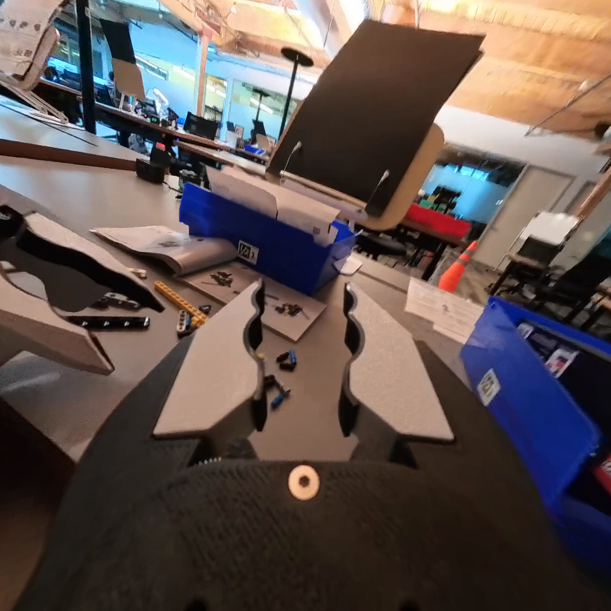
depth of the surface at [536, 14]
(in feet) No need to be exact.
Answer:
About 10 feet
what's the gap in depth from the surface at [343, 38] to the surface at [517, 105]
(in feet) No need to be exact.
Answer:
About 3 feet
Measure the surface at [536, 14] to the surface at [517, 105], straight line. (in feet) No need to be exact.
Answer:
About 6 feet
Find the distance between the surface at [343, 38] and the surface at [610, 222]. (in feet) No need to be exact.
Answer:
About 19 feet
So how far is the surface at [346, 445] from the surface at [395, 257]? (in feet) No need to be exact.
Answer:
About 14 feet
